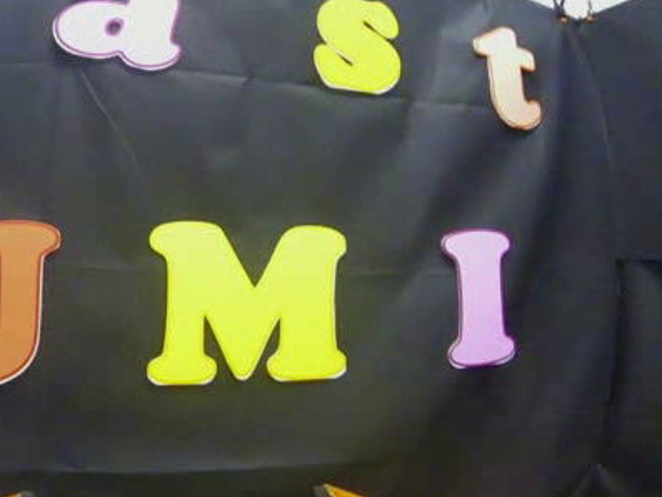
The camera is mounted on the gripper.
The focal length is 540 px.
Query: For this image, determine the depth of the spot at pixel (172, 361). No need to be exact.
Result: Approximately 77 centimeters.
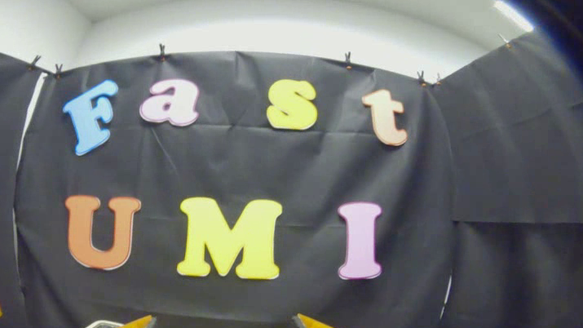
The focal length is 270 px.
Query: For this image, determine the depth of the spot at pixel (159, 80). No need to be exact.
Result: Approximately 108 centimeters.
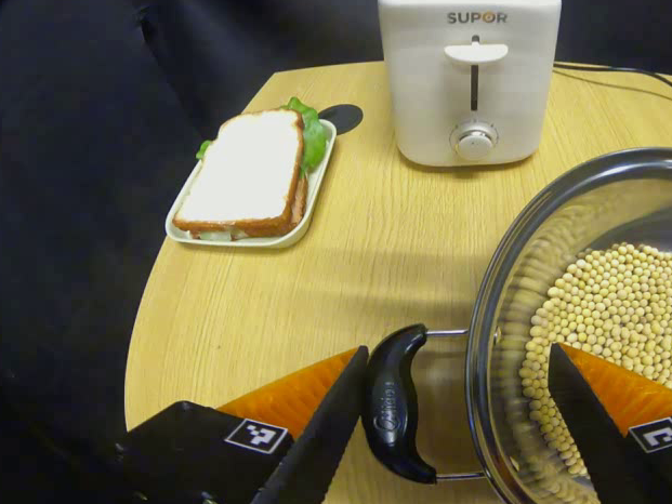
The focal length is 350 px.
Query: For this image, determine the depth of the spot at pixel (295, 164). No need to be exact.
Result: Approximately 24 centimeters.
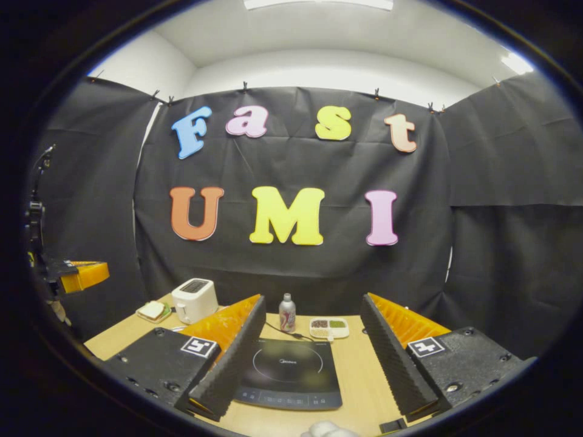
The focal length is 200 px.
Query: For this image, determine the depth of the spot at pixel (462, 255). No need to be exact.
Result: Approximately 72 centimeters.
